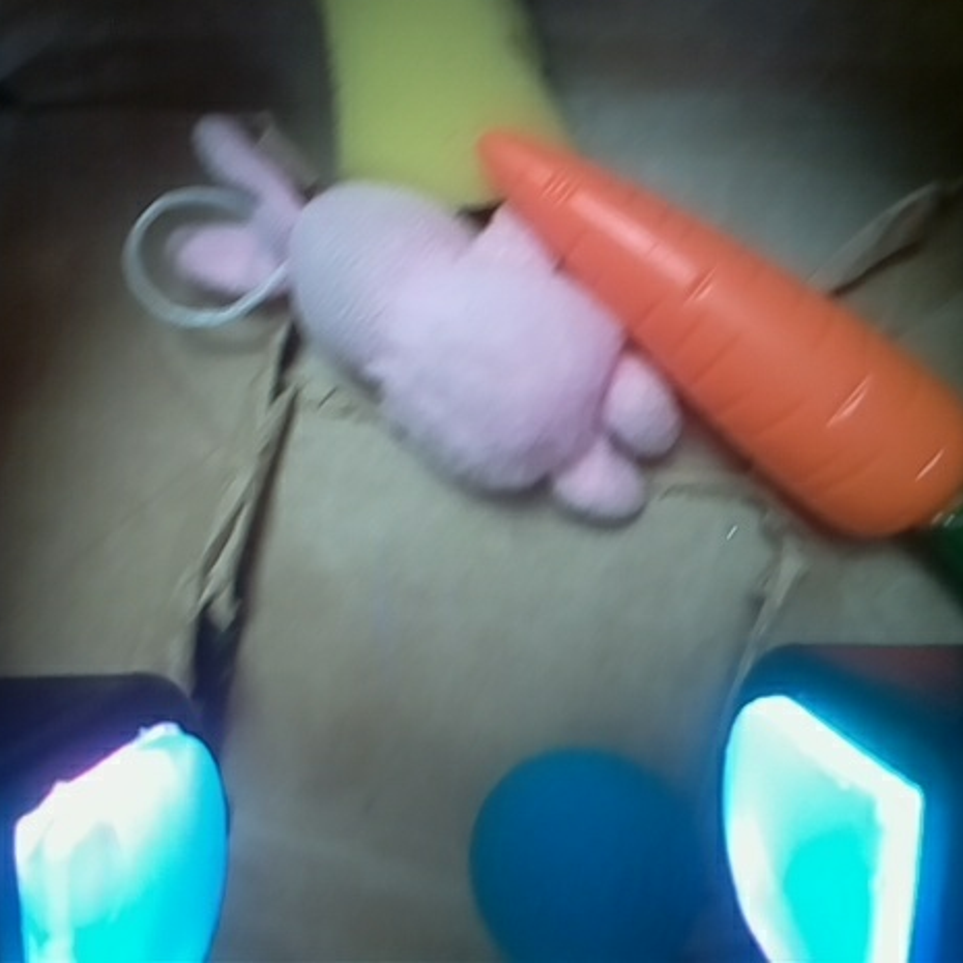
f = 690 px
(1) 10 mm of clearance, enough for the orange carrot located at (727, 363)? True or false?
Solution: false
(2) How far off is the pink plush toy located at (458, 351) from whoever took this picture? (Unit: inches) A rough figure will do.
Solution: 4 in
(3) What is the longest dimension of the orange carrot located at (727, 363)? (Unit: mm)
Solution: 95 mm
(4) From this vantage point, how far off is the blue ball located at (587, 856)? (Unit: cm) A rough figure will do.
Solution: 11 cm
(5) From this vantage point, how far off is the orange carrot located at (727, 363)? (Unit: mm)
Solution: 107 mm
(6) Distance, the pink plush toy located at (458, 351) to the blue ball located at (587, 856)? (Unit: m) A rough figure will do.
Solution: 0.09 m
